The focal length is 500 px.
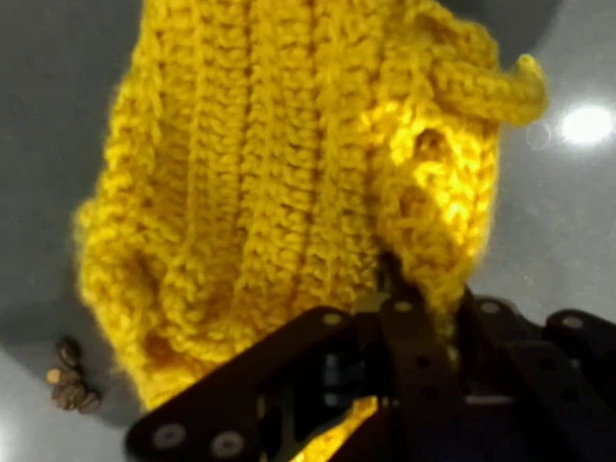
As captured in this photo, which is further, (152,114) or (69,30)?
(69,30)

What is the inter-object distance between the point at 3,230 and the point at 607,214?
24.8 centimetres

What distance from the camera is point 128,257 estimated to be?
16.2cm

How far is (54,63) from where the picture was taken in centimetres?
18.7

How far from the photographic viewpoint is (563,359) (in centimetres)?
9.7

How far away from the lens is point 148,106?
160 mm

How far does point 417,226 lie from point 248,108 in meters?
0.065

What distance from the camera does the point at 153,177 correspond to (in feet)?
0.536

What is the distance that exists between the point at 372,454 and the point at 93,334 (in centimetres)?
15.0

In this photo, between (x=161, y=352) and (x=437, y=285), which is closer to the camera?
(x=437, y=285)

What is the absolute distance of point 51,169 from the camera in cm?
19.1

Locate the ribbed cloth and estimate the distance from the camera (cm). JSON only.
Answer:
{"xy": [275, 169], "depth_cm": 15.8}

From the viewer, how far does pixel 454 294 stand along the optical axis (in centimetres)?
13.5

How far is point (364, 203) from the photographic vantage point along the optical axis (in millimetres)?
151

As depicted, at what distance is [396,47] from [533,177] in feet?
0.340

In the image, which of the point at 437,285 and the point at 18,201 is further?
the point at 18,201

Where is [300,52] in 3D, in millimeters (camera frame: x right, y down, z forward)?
(-2, -54, 153)

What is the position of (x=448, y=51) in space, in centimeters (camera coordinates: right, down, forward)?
(4.0, -5.2, 14.3)
